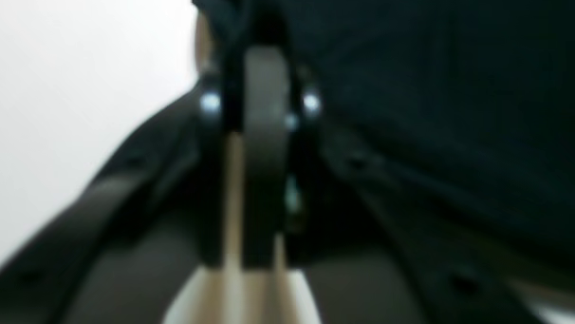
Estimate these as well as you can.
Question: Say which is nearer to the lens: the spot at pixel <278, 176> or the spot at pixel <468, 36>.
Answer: spot at pixel <278, 176>

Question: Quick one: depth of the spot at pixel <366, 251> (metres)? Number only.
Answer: 0.079

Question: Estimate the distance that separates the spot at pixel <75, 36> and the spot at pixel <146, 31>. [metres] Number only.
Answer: 0.023

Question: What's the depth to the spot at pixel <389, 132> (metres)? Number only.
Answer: 0.140

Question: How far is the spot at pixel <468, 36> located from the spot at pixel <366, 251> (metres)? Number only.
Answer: 0.097

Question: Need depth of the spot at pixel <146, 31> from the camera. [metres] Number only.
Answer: 0.155

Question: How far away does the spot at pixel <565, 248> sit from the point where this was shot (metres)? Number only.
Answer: 0.138

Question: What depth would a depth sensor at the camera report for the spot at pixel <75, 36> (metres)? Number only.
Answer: 0.154

